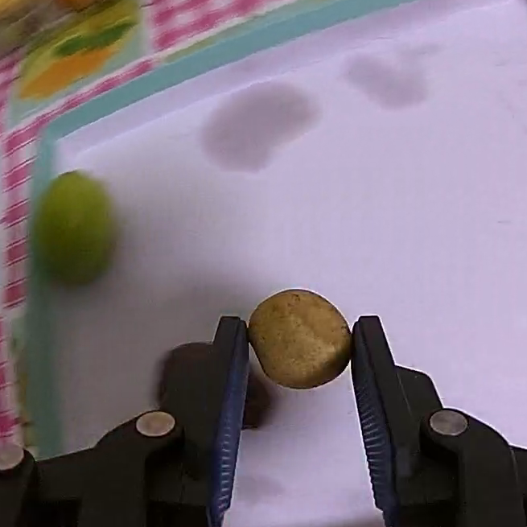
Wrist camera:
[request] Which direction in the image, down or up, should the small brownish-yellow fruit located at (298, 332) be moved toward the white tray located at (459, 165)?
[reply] up
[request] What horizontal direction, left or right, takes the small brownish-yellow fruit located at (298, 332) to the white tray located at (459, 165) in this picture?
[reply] right
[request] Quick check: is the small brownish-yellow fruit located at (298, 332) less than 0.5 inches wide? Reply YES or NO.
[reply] NO
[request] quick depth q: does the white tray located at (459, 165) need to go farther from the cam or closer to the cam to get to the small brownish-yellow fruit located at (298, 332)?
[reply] closer
